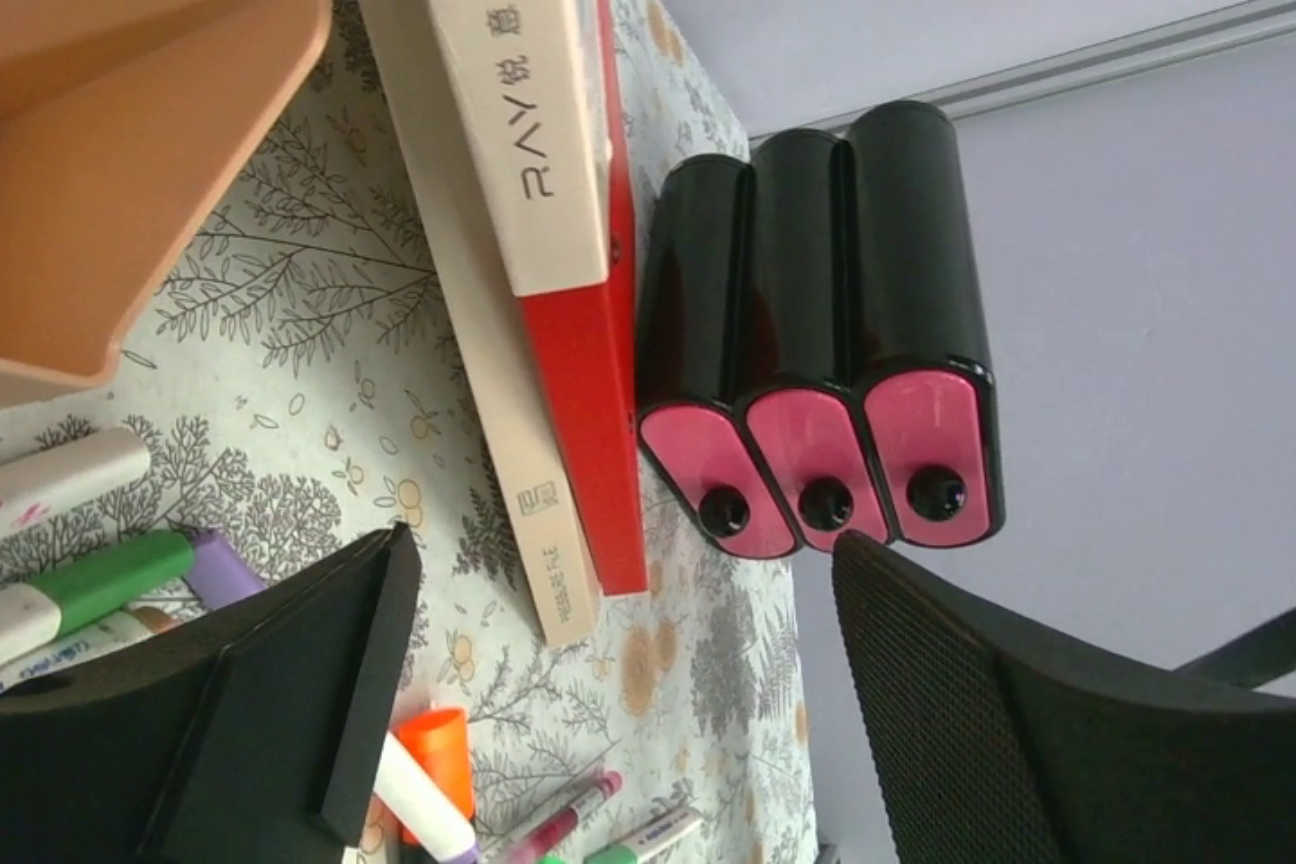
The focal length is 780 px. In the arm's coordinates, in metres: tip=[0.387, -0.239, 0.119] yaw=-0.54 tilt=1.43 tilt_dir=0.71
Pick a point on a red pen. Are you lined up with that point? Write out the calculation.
Red pen: pixel (555, 828)
Going straight down, the gripper lands at: (225, 576)
Offset right in the picture ≈ 0.142 m
Offset up in the picture ≈ -0.070 m
Picture right, in the arm's axes = (cos(yaw), sin(yaw)) = (cos(-0.54), sin(-0.54)) = (0.858, -0.514)
Picture up, in the arm's axes = (-sin(yaw), cos(yaw)) = (0.514, 0.858)
Move = offset right * picture right + offset up * picture up = 0.142 * (0.858, -0.514) + (-0.070) * (0.514, 0.858) = (0.086, -0.133) m
New position = tip + move = (0.387, -0.239) + (0.086, -0.133) = (0.473, -0.372) m
Distance to move = sqrt(0.086^2 + (-0.133)^2) = 0.158 m
Lined up (within 0.02 m)? 0.158 >= 0.02, so no
